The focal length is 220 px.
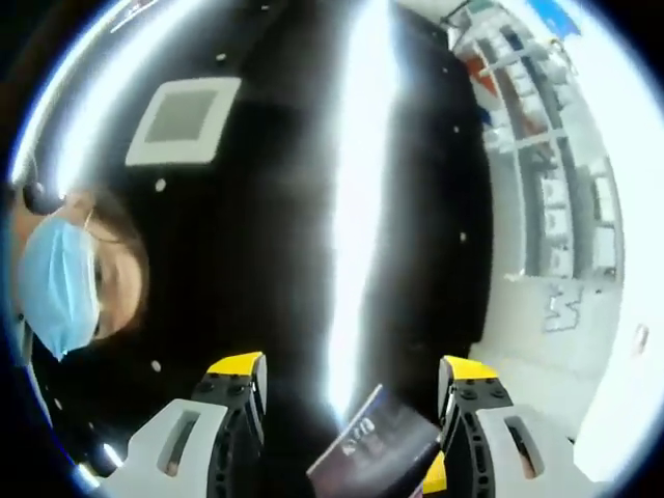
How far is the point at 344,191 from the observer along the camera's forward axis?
73.37 inches

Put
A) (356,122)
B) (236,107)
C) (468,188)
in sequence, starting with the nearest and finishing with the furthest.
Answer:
(236,107) → (356,122) → (468,188)

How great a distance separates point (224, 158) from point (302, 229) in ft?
2.952

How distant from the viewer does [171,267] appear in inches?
50.31

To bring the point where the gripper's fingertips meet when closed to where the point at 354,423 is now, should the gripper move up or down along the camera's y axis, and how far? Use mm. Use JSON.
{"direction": "down", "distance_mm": 581}

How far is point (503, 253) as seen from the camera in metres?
2.589

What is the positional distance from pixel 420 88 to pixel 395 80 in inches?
16.67

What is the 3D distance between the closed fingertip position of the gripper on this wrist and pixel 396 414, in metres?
0.670

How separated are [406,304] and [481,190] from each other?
2062 millimetres

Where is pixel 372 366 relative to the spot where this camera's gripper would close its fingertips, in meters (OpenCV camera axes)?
(0.248, 1.045, 1.930)

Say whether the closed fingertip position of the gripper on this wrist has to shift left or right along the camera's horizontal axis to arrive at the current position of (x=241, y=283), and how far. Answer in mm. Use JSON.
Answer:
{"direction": "left", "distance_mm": 818}

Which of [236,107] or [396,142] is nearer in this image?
[236,107]

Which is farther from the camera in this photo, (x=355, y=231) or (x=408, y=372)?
(x=408, y=372)

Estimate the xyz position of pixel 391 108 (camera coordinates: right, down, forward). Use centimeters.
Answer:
(52.7, -180.2, 215.6)

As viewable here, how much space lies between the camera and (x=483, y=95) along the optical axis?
2.526 metres

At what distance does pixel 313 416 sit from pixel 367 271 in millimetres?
1559

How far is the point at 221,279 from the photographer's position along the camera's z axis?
4.801 ft

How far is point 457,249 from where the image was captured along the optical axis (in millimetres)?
2498

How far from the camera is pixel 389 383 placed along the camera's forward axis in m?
2.150

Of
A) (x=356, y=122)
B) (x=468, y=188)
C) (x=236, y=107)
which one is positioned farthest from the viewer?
(x=468, y=188)

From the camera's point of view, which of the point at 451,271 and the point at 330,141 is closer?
the point at 330,141

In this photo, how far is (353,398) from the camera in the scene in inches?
77.99

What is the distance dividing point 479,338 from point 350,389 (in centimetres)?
210.5

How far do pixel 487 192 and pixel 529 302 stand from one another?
5.606ft

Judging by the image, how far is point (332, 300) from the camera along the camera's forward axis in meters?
1.826

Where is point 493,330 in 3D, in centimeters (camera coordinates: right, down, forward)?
(210.6, 103.3, 256.7)

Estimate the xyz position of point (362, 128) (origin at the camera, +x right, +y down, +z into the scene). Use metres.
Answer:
(0.143, -1.245, 1.832)
